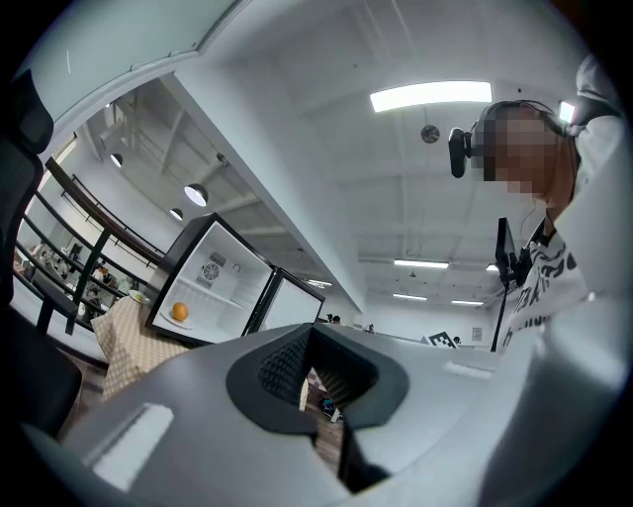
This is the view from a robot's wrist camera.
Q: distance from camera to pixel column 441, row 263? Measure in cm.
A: 258.0 centimeters.
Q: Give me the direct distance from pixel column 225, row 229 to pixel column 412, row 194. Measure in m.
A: 3.151 meters.
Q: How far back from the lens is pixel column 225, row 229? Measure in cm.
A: 51.8 centimeters.
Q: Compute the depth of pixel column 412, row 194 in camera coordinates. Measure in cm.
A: 247.9 centimeters.
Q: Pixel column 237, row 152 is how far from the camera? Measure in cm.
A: 122.0 centimeters.
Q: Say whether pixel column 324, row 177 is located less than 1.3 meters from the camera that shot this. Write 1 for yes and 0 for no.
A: 0
